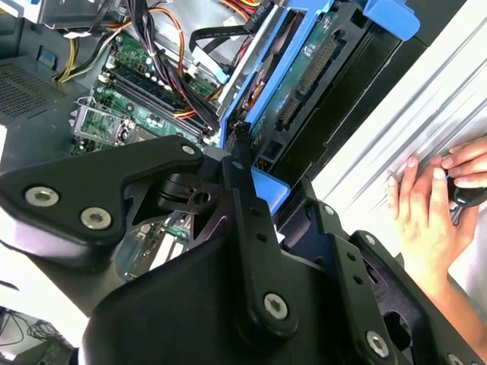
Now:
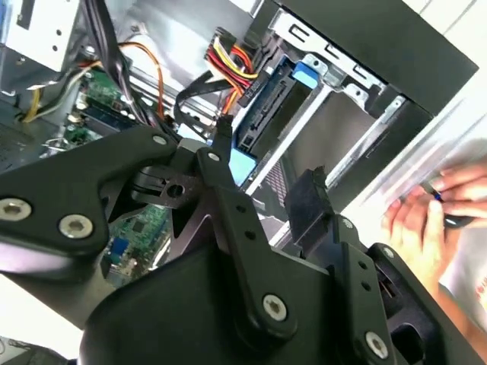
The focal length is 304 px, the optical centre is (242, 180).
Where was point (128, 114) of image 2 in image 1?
[151, 76]
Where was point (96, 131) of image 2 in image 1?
[121, 93]
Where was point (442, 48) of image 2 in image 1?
out of view
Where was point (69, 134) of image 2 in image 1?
[98, 96]
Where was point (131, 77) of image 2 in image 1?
[156, 42]
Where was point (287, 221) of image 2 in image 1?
hidden
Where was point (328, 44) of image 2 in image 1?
out of view
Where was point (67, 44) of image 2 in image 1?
out of view
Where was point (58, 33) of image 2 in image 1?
out of view
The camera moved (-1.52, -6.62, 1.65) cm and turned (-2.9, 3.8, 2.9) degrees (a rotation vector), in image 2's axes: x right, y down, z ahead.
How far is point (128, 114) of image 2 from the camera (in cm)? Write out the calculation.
Match in image 1: (151, 76)
Lens distortion: small
Corrected for the turn = (151, 76) rotated by (2.9, -3.8, -2.9) degrees = (121, 61)
Parallax in y = 61 - 114 = -53 px
Pixels from centre = 61 - 180 = -119 px
Depth = (focal length * move down - pixels from centre * move ahead) / parallax = (304 * (-6.62) - (-119) * 1.65) / (-53) = (-2012.48 - (-196.35)) / (-53) = -1816.13 / (-53) = 34.3 cm
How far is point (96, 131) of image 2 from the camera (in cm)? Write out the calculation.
Match in image 1: (121, 93)
Lens distortion: small
Corrected for the turn = (121, 93) rotated by (2.9, -3.8, -2.9) degrees = (90, 80)
Parallax in y = 80 - 131 = -51 px
Pixels from centre = 80 - 180 = -100 px
Depth = (focal length * move down - pixels from centre * move ahead) / parallax = (304 * (-6.62) - (-100) * 1.65) / (-51) = (-2012.48 - (-165)) / (-51) = -1847.48 / (-51) = 36.2 cm
